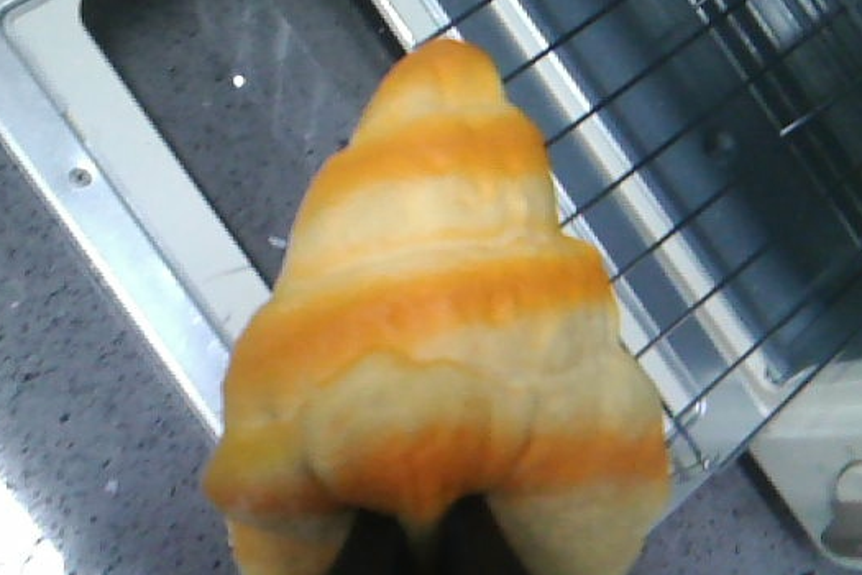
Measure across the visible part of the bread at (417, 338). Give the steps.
Actual span ~ 5.9 cm
Endpoints: (249, 328), (623, 351)
Span in pixels = sqrt((623 - 249)**2 + (351 - 328)**2) = 375 px
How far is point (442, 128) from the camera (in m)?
0.127
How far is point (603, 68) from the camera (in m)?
0.300
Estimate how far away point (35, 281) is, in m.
0.273
